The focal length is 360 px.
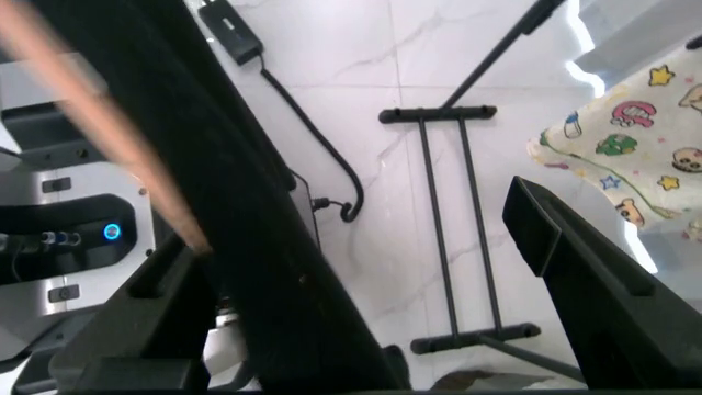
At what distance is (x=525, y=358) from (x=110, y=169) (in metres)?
0.904

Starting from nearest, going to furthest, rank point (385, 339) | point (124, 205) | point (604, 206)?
point (124, 205) < point (385, 339) < point (604, 206)

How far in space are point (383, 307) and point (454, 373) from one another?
0.912ft

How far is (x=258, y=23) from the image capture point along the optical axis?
1.173 meters

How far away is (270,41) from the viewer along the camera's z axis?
116.7 centimetres

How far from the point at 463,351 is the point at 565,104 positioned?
37.01 inches

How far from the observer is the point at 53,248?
34.7 centimetres

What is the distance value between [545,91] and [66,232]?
142.7cm

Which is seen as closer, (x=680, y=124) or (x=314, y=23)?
(x=680, y=124)

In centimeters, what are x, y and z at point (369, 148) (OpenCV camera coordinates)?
(7.3, -15.4, 115.0)

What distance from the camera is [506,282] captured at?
44.26 inches

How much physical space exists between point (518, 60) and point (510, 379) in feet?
3.483

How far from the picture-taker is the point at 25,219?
0.343 metres

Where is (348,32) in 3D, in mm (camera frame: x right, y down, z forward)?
(7, -563, 1217)

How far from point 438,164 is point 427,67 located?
349 millimetres

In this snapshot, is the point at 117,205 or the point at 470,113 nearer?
the point at 117,205

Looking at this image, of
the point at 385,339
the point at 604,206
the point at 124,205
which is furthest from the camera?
the point at 604,206

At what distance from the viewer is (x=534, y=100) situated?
4.145 feet

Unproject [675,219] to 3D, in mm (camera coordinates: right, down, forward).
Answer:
(471, 34, 498)

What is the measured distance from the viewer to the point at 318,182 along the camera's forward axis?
1108 mm

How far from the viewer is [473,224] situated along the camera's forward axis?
1149 mm

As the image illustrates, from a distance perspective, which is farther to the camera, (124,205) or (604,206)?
(604,206)

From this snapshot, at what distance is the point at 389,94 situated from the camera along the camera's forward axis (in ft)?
3.932
